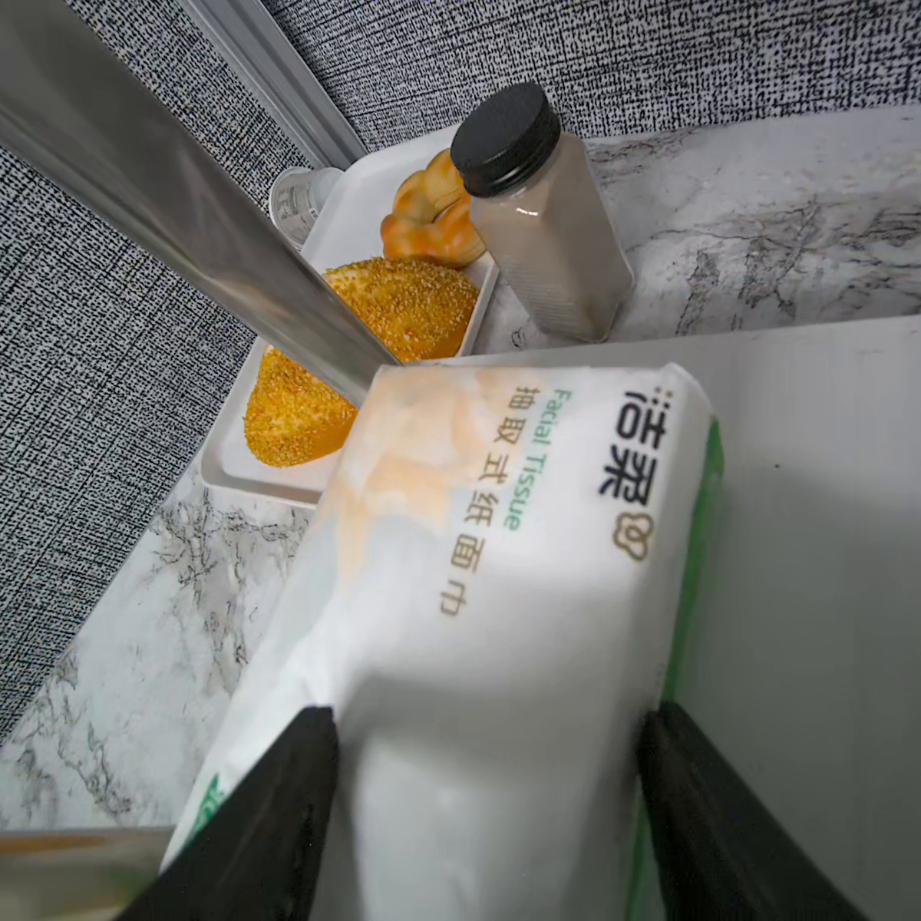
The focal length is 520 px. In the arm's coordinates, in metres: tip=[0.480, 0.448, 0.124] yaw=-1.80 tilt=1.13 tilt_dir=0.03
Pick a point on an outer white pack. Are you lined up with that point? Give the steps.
Outer white pack: pixel (486, 596)
Going straight down, the gripper lands at: (492, 741)
Offset right in the image ≈ 0.005 m
Offset up in the image ≈ 0.021 m
Image right, in the arm's axes = (cos(yaw), sin(yaw)) = (cos(-1.80), sin(-1.80)) = (-0.227, -0.974)
Image up, in the arm's axes = (-sin(yaw), cos(yaw)) = (0.974, -0.227)
Move = offset right · image right + offset up · image up = 0.005 · (-0.227, -0.974) + 0.021 · (0.974, -0.227) = (0.019, -0.010) m
New position = tip + move = (0.480, 0.448) + (0.019, -0.010) = (0.499, 0.438) m
Distance to move = √(0.019² + (-0.010)²) = 0.021 m
Lined up (within 0.02 m)? 0.021 ≥ 0.02, so no
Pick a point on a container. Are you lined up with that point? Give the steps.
Container: pixel (536, 209)
Going straight down, the gripper lands at: (492, 741)
Offset right in the image ≈ 0.008 m
Offset up in the image ≈ 0.175 m
Image right, in the arm's axes = (cos(yaw), sin(yaw)) = (cos(-1.80), sin(-1.80)) = (-0.227, -0.974)
Image up, in the arm's axes = (-sin(yaw), cos(yaw)) = (0.974, -0.227)
Move = offset right · image right + offset up · image up = 0.008 · (-0.227, -0.974) + 0.175 · (0.974, -0.227) = (0.169, -0.048) m
New position = tip + move = (0.480, 0.448) + (0.169, -0.048) = (0.649, 0.400) m
Distance to move = √(0.169² + (-0.048)²) = 0.176 m
Lined up (within 0.02 m)? 0.176 ≥ 0.02, so no
